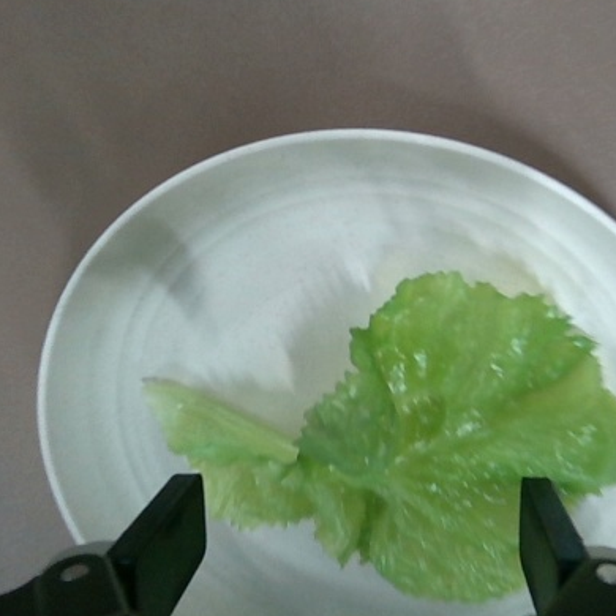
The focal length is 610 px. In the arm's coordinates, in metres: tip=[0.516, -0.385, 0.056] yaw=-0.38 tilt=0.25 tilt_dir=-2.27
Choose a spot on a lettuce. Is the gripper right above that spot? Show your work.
Lettuce: pixel (443, 430)
Where the gripper would land: (381, 417)
Error right in the image ≈ 0.022 m
Error up in the image ≈ -0.005 m
Image right, in the arm's axes = (cos(yaw), sin(yaw)) = (cos(-0.38), sin(-0.38)) = (0.929, -0.371)
Image up, in the arm's axes = (-sin(yaw), cos(yaw)) = (0.371, 0.929)
Move = error right * image right + error up * image up = 0.022 * (0.929, -0.371) + (-0.005) * (0.371, 0.929) = (0.019, -0.013) m
New position = tip + move = (0.516, -0.385) + (0.019, -0.013) = (0.535, -0.398) m
Distance to move = sqrt(0.019^2 + (-0.013)^2) = 0.023 m
Lined up (within 0.02 m)? 0.023 >= 0.02, so no
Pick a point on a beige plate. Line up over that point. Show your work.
Beige plate: pixel (237, 248)
Where the gripper would land: (381, 417)
Error right in the image ≈ -0.046 m
Error up in the image ≈ 0.059 m
Image right, in the arm's axes = (cos(yaw), sin(yaw)) = (cos(-0.38), sin(-0.38)) = (0.929, -0.371)
Image up, in the arm's axes = (-sin(yaw), cos(yaw)) = (0.371, 0.929)
Move = error right * image right + error up * image up = -0.046 * (0.929, -0.371) + 0.059 * (0.371, 0.929) = (-0.021, 0.072) m
New position = tip + move = (0.516, -0.385) + (-0.021, 0.072) = (0.495, -0.313) m
Distance to move = sqrt((-0.021)^2 + 0.072^2) = 0.075 m
Already lined up (within 0.02 m)? 0.075 >= 0.02, so no
